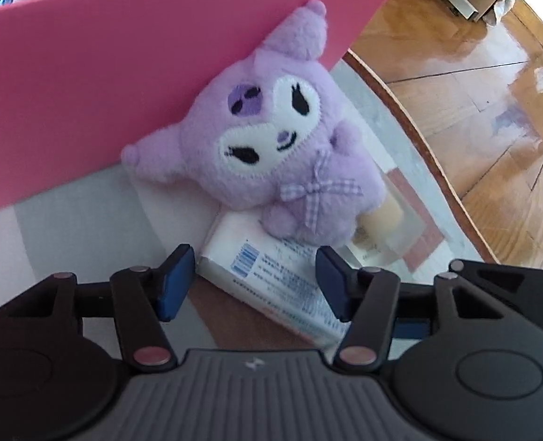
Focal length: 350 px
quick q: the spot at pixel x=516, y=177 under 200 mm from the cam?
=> No.
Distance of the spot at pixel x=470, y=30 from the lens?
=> 604 mm.
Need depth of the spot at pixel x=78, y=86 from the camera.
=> 100 mm.
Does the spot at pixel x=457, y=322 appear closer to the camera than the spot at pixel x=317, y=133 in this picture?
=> Yes.
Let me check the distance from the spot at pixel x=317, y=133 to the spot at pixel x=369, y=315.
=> 87 mm.
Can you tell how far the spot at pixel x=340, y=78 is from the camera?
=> 280 mm.
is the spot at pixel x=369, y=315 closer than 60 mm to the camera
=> No.
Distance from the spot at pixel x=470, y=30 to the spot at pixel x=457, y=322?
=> 799 mm.
